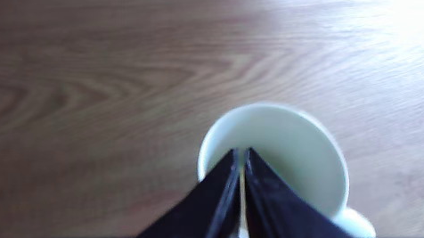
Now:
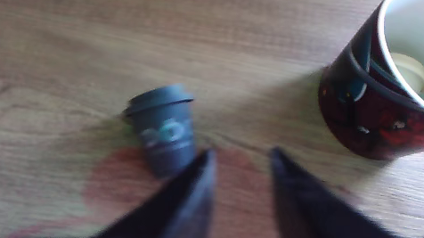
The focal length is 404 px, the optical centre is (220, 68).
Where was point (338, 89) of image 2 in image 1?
hidden
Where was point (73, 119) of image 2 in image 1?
out of view
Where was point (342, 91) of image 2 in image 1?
hidden
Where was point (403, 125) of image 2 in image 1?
hidden
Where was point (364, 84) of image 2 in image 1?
hidden
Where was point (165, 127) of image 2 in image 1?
out of view
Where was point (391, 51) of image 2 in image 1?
hidden
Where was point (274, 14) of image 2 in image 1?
[137, 162]
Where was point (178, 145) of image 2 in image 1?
out of view
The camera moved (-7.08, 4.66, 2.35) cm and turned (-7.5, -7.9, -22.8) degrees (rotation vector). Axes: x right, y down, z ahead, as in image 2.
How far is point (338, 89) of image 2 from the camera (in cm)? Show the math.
In image 1: hidden, so can't triangulate
Estimated depth ≈ 22.5 cm
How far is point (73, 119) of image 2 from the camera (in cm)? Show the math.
In image 1: out of view, so can't triangulate
Estimated depth ≈ 21.9 cm
